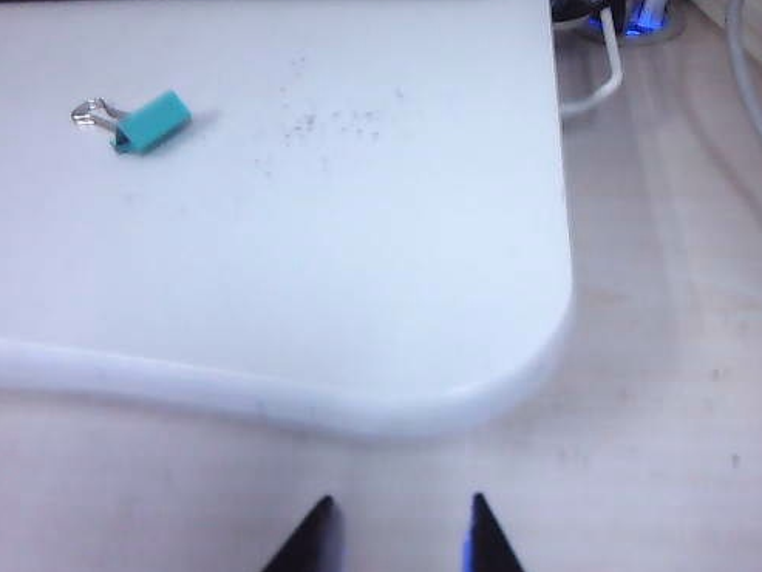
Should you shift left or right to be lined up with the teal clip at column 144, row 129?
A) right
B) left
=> B) left
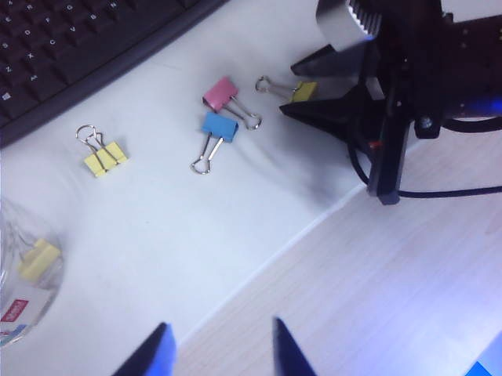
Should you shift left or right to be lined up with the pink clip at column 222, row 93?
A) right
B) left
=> B) left
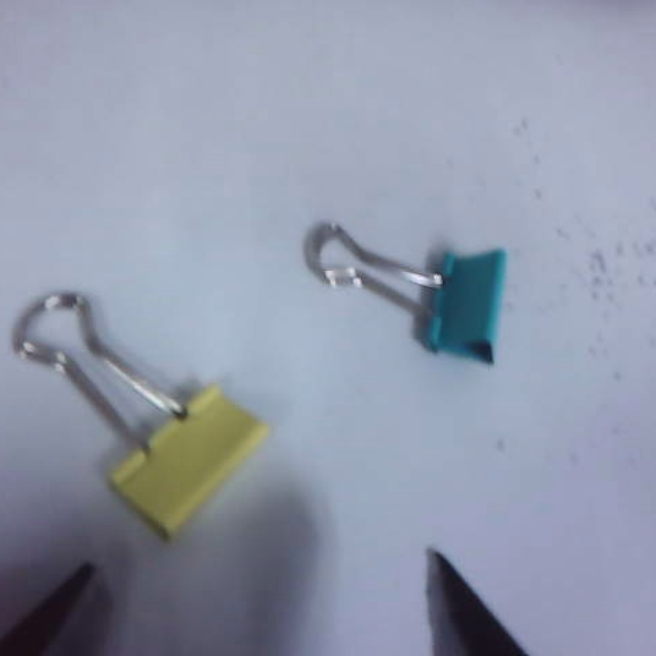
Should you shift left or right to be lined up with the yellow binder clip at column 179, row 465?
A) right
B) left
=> B) left
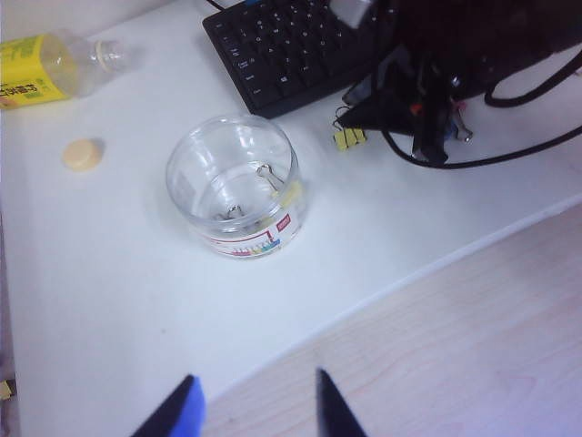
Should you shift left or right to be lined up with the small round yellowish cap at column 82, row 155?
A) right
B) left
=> B) left
